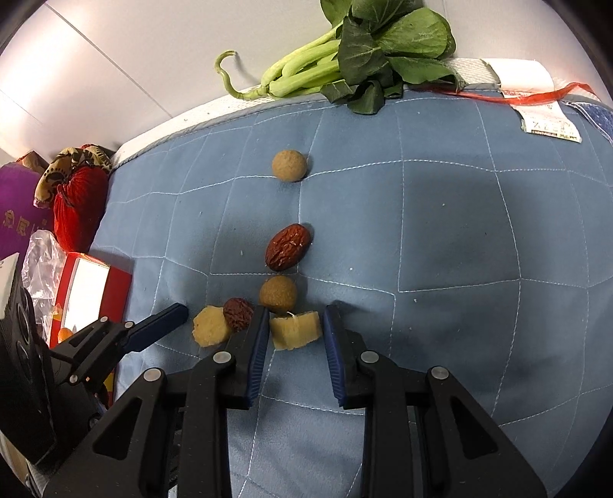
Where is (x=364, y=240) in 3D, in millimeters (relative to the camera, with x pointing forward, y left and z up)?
(124, -38, 6)

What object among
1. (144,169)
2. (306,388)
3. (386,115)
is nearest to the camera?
(306,388)

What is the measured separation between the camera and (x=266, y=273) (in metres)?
0.145

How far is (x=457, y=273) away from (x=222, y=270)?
0.146 m

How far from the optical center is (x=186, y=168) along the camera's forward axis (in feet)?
0.729

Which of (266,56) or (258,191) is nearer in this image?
(258,191)

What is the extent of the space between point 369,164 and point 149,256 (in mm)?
212

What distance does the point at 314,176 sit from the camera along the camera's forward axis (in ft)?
0.501

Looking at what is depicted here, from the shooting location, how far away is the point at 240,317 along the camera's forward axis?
0.436 feet

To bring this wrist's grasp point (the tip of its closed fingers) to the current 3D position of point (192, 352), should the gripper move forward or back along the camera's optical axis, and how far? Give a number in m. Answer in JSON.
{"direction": "forward", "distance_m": 0.024}

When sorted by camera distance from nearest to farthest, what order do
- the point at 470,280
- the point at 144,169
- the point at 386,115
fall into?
the point at 470,280
the point at 386,115
the point at 144,169

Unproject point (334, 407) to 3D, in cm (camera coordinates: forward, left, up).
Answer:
(10.1, -2.1, -8.1)

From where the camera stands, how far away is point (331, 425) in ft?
0.319

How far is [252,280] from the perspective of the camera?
148mm

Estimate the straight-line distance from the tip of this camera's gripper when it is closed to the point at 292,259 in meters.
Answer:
0.032

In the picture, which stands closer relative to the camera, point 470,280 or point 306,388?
point 470,280

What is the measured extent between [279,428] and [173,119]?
39.2 centimetres

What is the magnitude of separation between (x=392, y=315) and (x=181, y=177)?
23.1 centimetres

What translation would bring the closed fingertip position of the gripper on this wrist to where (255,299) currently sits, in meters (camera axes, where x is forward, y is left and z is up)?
(0.014, 0.025, 0.007)

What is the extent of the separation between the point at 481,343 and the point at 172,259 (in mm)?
227

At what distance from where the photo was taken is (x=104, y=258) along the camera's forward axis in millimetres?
257

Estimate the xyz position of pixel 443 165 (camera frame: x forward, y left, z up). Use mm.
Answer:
(114, -90, 52)

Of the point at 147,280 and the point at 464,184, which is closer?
the point at 464,184

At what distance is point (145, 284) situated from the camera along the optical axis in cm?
19.5

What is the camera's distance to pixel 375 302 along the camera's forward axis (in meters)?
0.112

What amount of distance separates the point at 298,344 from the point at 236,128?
20.7 centimetres

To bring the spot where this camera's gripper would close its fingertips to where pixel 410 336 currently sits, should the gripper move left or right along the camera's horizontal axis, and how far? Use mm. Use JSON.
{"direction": "right", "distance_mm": 55}
